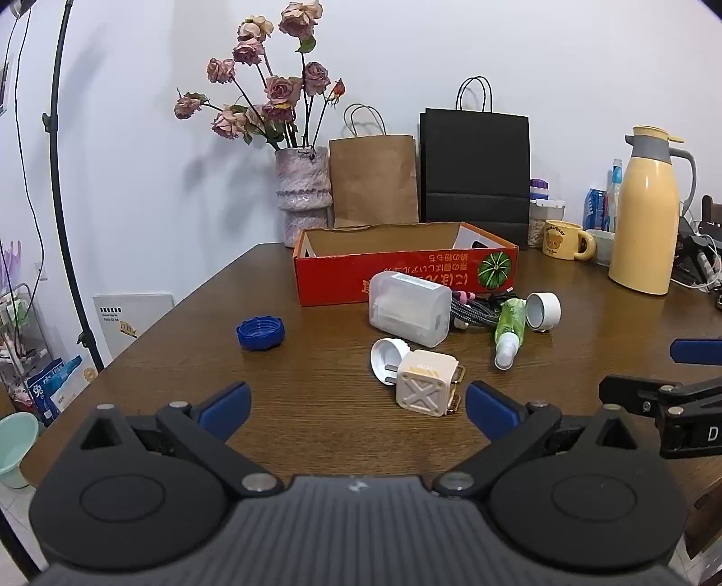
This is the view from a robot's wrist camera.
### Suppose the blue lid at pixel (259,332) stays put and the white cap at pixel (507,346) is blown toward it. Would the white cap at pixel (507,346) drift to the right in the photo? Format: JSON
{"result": "no"}

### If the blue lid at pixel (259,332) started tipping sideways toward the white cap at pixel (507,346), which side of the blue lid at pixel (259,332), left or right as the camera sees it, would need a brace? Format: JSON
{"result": "right"}

